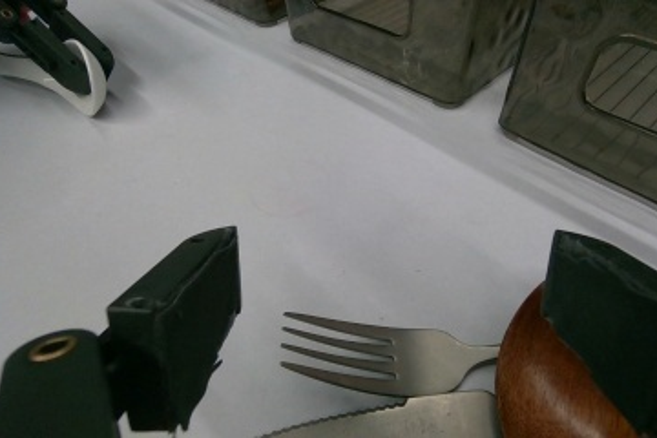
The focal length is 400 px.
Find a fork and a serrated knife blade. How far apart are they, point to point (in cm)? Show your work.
Fork: pixel (424, 362), depth: about 13.2 cm
Serrated knife blade: pixel (455, 415), depth: about 12.1 cm
Gap across the image: about 1.4 cm
Depth gap = 13.2 - 12.1 = 1.1 cm
Straight-line distance = sqrt(gap across the image^2 + depth gap^2) = sqrt(1.4^2 + 1.1^2) = 1.8 cm
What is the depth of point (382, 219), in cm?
17.6
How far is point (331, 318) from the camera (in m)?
0.147
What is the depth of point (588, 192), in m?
0.180
